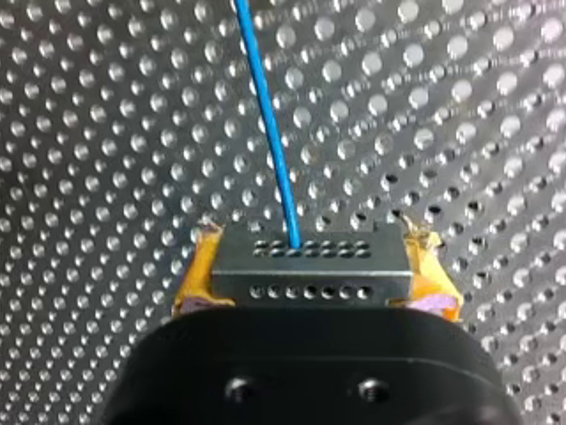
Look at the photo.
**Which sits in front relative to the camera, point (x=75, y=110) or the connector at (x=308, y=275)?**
The connector at (x=308, y=275)

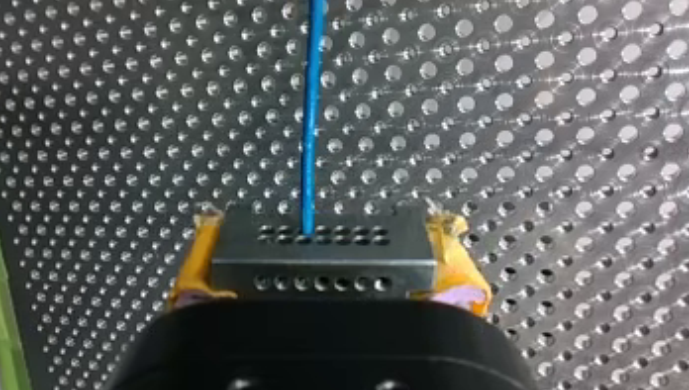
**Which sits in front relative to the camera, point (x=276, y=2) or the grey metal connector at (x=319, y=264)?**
The grey metal connector at (x=319, y=264)

